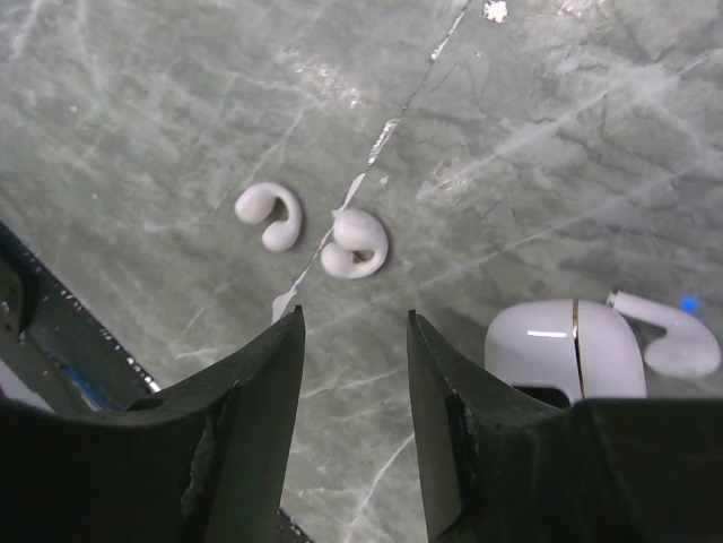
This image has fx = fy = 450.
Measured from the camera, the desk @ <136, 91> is 19.9 centimetres away.
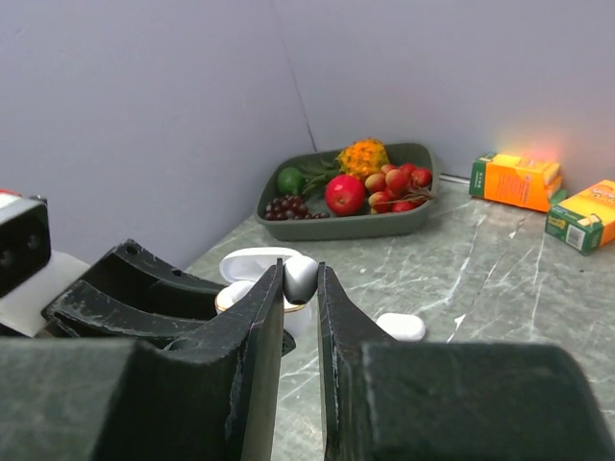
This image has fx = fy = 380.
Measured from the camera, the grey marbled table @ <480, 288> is 55.6 centimetres away.
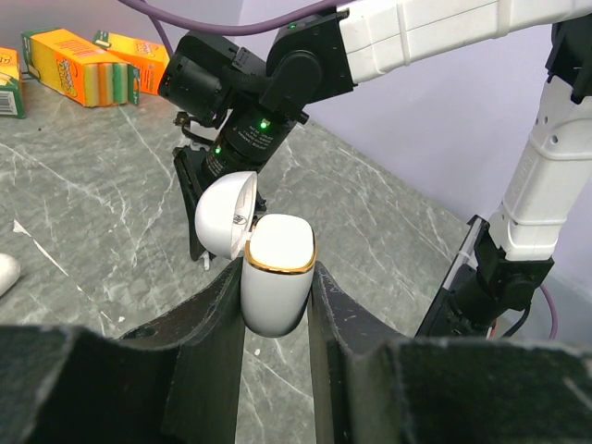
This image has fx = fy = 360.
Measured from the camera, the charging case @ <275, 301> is 10.7 centimetres away.
